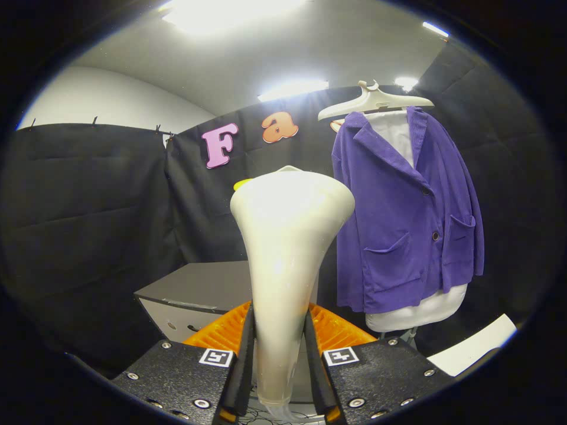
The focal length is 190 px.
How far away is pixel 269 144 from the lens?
1.099m

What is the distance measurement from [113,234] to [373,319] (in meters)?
1.213

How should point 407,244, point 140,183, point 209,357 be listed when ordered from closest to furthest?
point 209,357, point 407,244, point 140,183

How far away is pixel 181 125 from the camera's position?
191.9cm

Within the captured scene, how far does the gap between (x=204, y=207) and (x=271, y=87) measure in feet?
8.650

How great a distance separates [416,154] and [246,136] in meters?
1.011

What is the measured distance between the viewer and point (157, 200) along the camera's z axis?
1.043m

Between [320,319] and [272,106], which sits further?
[272,106]

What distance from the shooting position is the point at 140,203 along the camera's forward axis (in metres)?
0.925

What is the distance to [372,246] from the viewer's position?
42.4 centimetres

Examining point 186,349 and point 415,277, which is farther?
point 415,277

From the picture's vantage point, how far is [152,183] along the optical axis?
1.027 metres

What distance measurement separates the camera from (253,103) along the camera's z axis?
9.322 ft

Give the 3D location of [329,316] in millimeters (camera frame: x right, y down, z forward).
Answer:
(30, 75, 103)

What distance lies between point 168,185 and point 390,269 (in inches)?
52.57

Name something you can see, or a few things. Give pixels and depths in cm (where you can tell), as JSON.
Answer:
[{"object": "grey cabinet", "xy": [192, 292], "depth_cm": 39.1}, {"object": "purple corduroy jacket", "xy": [407, 218], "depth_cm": 39.6}, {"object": "white torso form", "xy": [416, 313], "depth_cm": 34.9}, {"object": "garment steamer", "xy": [286, 260]}, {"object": "white hanger", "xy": [373, 101]}]

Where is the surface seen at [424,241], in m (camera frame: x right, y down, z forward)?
(0.338, 0.075, 0.369)

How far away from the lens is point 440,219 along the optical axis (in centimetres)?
35.4
